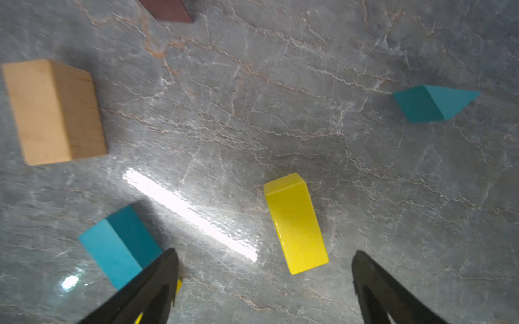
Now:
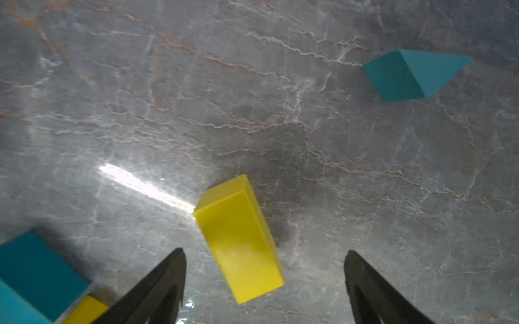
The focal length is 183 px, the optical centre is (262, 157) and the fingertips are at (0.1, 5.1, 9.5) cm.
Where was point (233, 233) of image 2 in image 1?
[292, 214]
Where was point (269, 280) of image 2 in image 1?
[317, 257]
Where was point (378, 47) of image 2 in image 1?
[405, 81]
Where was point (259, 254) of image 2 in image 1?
[311, 235]
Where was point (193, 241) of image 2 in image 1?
[249, 225]
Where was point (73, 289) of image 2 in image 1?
[153, 253]
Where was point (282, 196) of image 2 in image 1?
[323, 193]
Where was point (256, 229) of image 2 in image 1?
[311, 214]
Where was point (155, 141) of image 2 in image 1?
[230, 142]
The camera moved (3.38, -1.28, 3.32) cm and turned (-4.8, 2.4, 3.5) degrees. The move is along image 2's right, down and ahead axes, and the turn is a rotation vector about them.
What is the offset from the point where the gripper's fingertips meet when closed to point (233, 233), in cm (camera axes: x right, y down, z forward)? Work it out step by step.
In image 1: (292, 214)
Lens distortion: small
Without the rotation = (292, 214) rotated by (4.8, -2.4, -3.5) degrees = (286, 196)
Shift in x = 286 − 233 = 53 px
Pixels from centre = 286 − 262 = 24 px
Depth = (focal length × move right − pixels from centre × move ahead) ÷ shift = (183 × 3.38 − 24 × 3.32) ÷ 53 = (618.54 − 79.68) ÷ 53 = 538.86 ÷ 53 = 10.2 cm
Right of the camera ≈ -1.6 cm
Down from the camera ≈ 3.9 cm
Offset = (right, down, depth) − fingertips = (-1.6, 3.9, 10.2) − (0.1, 5.1, 9.5) = (-1.7, -1.2, 0.7) cm
Between the fingers? maybe
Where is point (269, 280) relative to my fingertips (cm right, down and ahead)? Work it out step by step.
In image 1: (317, 257)
Lens distortion: small
Without the rotation = (317, 257) rotated by (4.8, -2.4, -3.5) degrees = (312, 234)
Shift in y = 234 − 280 = -46 px
Pixels from centre = 234 − 157 = 77 px
Depth = (focal length × move down − pixels from centre × move ahead) ÷ shift = (183 × (-1.28) − 77 × 3.32) ÷ (-46) = (-234.24 − 255.64) ÷ (-46) = -489.88 ÷ (-46) = 10.6 cm
Right of the camera ≈ 0.4 cm
Down from the camera ≈ 6.6 cm
Offset = (right, down, depth) − fingertips = (0.4, 6.6, 10.6) − (0.1, 5.1, 9.5) = (0.3, 1.5, 1.1) cm
Between the fingers? no
